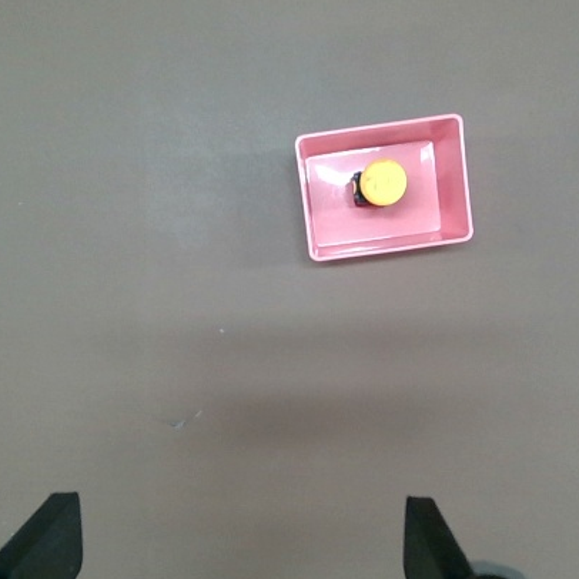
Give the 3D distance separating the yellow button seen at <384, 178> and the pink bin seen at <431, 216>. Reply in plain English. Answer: That's roughly 10.4 centimeters.
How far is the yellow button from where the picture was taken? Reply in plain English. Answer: Estimated at 46.1 centimeters.
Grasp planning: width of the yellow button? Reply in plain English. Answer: 3.9 centimeters or so.
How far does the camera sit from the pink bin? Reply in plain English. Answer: About 54.4 centimeters from the camera.
